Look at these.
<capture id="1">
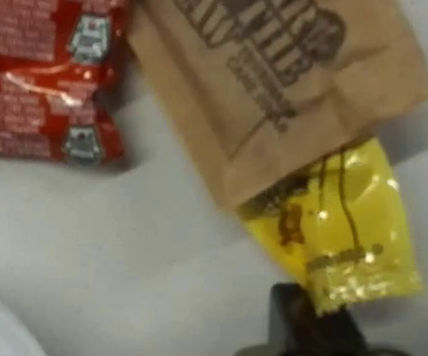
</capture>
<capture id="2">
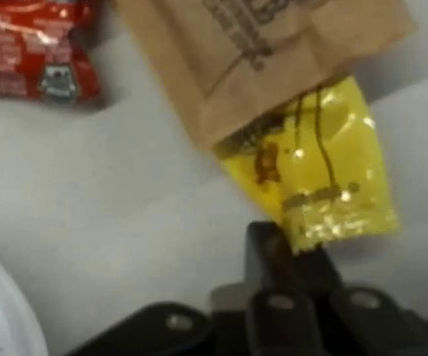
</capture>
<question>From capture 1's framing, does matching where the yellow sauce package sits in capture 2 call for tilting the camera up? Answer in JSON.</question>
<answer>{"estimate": "no"}</answer>
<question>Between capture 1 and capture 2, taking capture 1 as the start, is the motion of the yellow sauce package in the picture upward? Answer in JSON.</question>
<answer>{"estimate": "yes"}</answer>
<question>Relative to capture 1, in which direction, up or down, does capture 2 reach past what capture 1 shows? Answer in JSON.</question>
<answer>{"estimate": "down"}</answer>
